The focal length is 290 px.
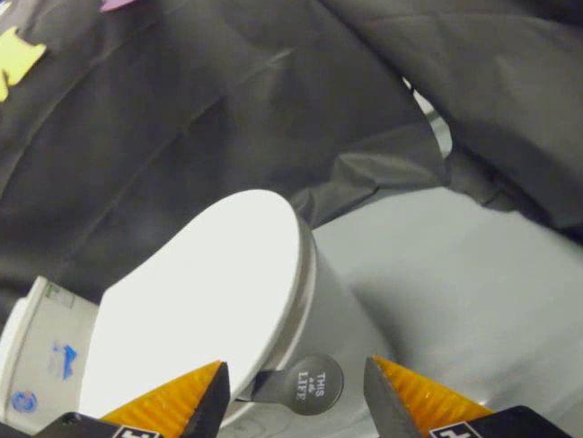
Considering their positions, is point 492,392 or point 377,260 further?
point 377,260

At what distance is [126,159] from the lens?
802 mm

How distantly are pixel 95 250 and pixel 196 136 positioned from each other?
0.62 meters

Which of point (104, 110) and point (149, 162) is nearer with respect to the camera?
point (104, 110)

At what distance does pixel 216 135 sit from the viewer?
0.88 m

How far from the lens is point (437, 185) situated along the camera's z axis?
818 millimetres

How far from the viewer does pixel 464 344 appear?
0.42 meters

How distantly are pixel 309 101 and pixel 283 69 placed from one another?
5.53 inches

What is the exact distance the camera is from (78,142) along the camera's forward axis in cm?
69.2

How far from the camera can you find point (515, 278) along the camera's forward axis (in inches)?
17.92

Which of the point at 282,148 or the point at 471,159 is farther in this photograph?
the point at 282,148

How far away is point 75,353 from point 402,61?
3.086 feet

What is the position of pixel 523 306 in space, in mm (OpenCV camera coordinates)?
(452, 177, 400)

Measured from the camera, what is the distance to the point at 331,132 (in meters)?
0.88

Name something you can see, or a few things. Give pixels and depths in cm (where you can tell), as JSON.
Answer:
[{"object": "pale floor", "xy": [507, 281], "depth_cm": 46.4}, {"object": "black cloth wall", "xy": [219, 93], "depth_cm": 80.1}, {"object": "white tank", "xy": [34, 355]}, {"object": "toilet", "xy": [336, 308]}]

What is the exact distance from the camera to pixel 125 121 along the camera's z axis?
73.3cm

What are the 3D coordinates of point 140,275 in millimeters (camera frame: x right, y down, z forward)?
(-256, 102, 433)

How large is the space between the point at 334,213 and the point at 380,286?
0.40 metres
